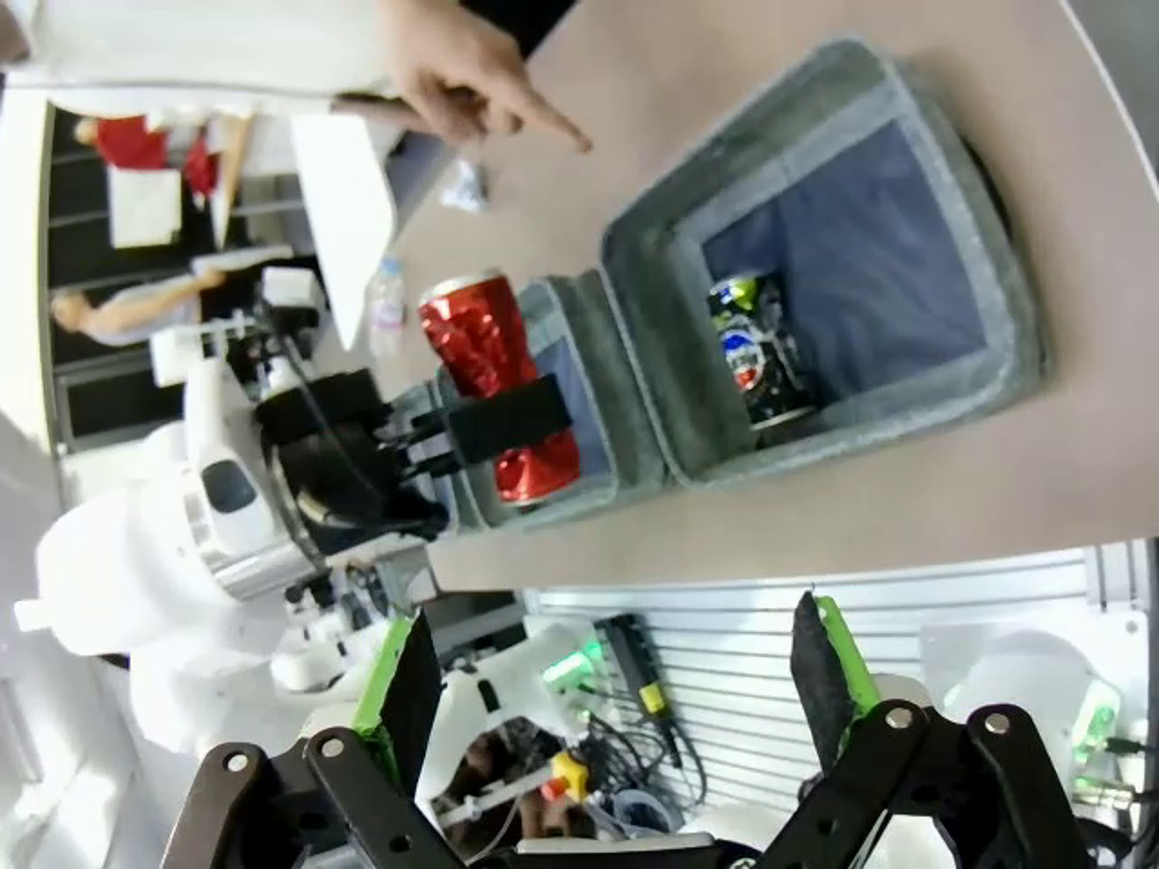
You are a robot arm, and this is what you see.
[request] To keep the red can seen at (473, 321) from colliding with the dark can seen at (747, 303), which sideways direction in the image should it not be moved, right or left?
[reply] right
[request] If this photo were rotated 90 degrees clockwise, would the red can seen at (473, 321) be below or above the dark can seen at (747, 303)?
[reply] above
